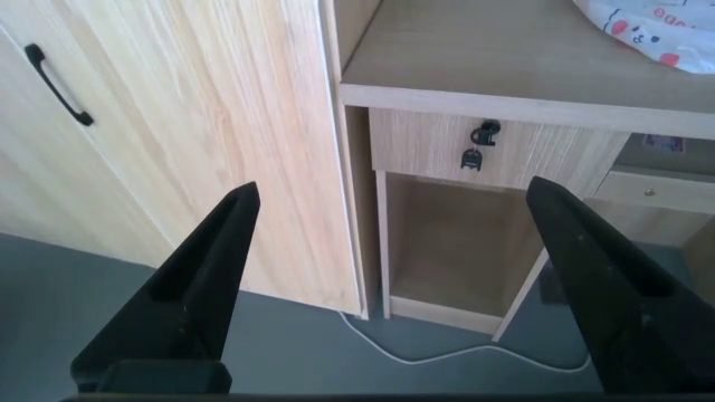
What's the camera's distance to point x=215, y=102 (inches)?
18.7

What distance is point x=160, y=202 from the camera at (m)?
0.708

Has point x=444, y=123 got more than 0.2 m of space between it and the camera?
Yes.

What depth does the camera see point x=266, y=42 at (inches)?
15.5

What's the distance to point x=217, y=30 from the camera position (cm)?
39.5

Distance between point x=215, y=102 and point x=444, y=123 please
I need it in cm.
29.8

